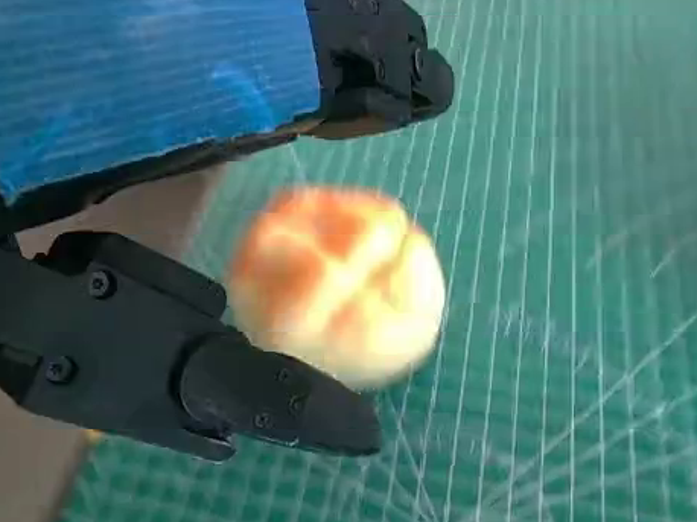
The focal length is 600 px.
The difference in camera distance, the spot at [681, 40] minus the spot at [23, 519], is 14.6 centimeters.
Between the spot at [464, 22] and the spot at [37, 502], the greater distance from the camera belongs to the spot at [464, 22].
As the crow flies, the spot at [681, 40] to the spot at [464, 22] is 11.9 centimeters.
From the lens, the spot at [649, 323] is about 23.0 centimeters away.
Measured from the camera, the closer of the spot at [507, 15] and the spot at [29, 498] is the spot at [29, 498].
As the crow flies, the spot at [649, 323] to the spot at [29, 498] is 23.4 centimeters.
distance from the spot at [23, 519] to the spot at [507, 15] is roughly 35.3 centimeters
